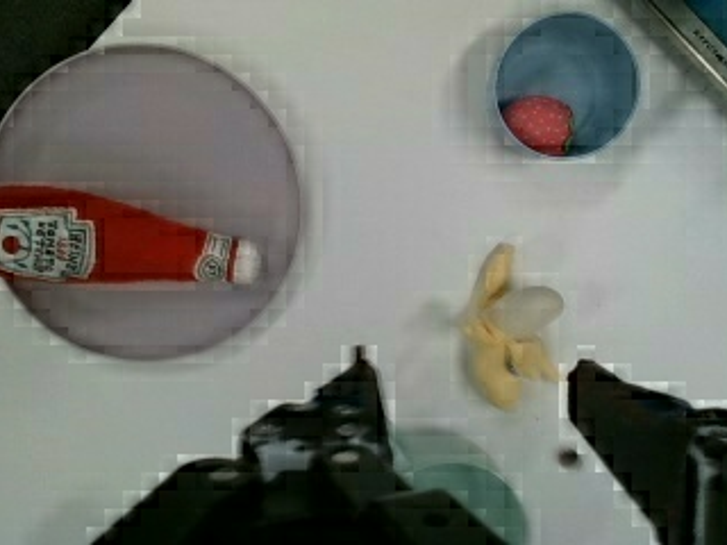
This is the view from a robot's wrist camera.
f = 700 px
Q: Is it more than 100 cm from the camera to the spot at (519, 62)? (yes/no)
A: No.
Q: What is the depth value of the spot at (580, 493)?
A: Roughly 57.9 cm.
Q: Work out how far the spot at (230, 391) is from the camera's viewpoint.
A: 57.2 cm or so.
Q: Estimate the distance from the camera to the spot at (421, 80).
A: 58.0 cm, roughly.
